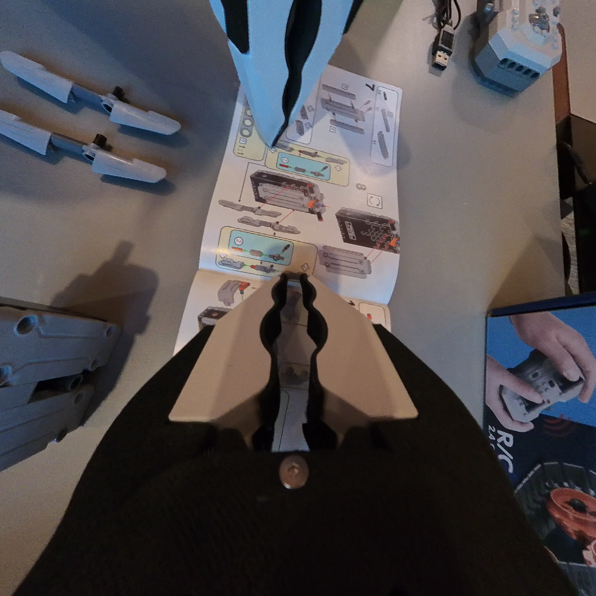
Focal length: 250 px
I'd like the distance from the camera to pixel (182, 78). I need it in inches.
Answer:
6.7
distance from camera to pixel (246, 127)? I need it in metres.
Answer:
0.172
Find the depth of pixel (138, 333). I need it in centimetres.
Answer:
13.9
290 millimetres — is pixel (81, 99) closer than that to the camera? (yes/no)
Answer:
Yes.
